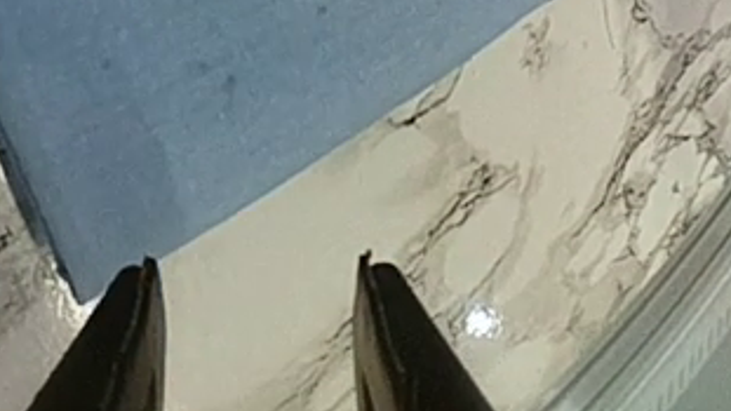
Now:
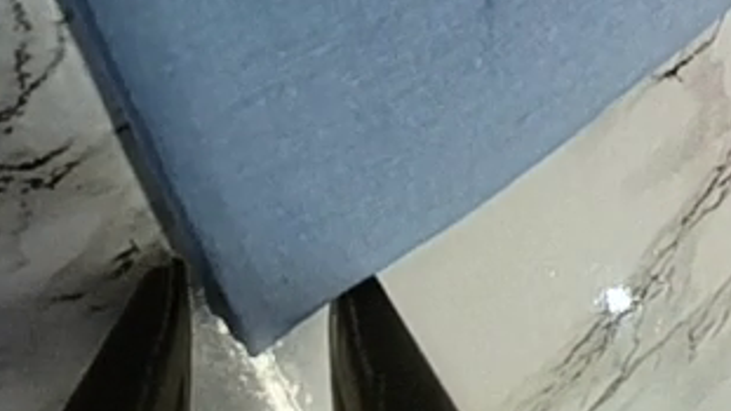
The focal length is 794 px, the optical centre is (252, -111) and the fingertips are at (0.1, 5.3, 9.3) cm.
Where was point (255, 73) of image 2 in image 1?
[80, 120]
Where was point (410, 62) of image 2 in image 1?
[176, 115]
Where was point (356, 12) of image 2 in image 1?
[143, 84]
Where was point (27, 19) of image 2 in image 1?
out of view
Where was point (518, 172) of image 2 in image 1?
[266, 188]
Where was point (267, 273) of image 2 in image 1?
[88, 244]
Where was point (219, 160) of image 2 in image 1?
[58, 172]
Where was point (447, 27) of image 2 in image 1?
[202, 94]
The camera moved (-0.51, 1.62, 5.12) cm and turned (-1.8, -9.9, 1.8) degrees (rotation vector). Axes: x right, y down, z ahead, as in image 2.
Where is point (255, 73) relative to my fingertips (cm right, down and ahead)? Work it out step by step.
Same point in image 1: (80, 120)
Lens distortion: too large to triangulate
Estimated depth ≈ 9.8 cm
Right of the camera = (x - centre x) * depth / focal length = (255 - 252) * 9.8 / 794 = 0.0 cm
Down from the camera = (y - centre y) * depth / focal length = (73 - (-111)) * 9.8 / 794 = 2.3 cm
From the fingertips = (right, down, depth) - fingertips = (0.0, 2.3, 9.8) - (0.1, 5.3, 9.3) = (-0.1, -3.0, 0.5) cm
Between the fingers? no
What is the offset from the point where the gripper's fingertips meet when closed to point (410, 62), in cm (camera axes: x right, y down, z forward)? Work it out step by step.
Same point in image 1: (176, 115)
Lens distortion: too large to triangulate
Estimated depth ≈ 10.7 cm
Right of the camera = (x - centre x) * depth / focal length = (410 - 252) * 10.7 / 794 = 2.1 cm
Down from the camera = (y - centre y) * depth / focal length = (62 - (-111)) * 10.7 / 794 = 2.3 cm
From the fingertips = (right, down, depth) - fingertips = (2.1, 2.3, 10.7) - (0.1, 5.3, 9.3) = (2.0, -3.0, 1.4) cm
Between the fingers? no
